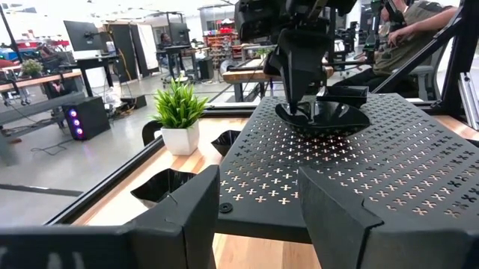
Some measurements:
Is the glossy black wavy-rimmed mini plate @ 165,182 less than 0.29 metres from where the fingers end? (yes/no) -> No
